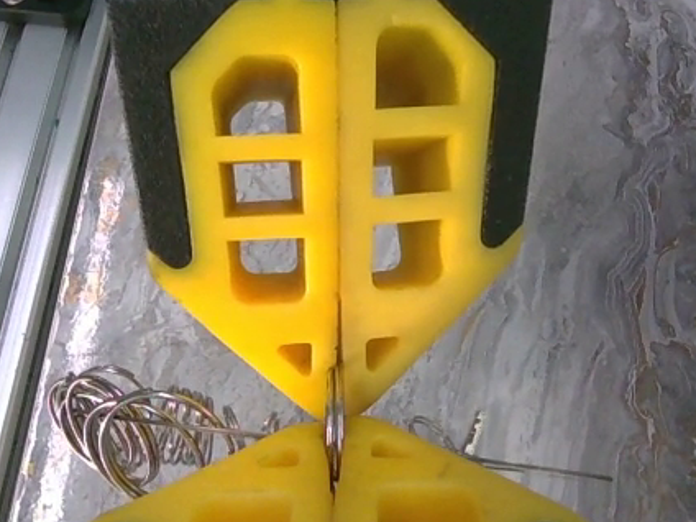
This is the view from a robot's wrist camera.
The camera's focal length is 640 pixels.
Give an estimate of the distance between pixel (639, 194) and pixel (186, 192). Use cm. Roughly 28.8 cm.
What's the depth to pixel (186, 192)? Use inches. Roughly 3.1 in.
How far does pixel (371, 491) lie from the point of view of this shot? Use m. Roughly 0.073 m.
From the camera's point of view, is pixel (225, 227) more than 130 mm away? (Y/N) N.
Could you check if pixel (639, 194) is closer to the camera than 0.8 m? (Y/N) Y.
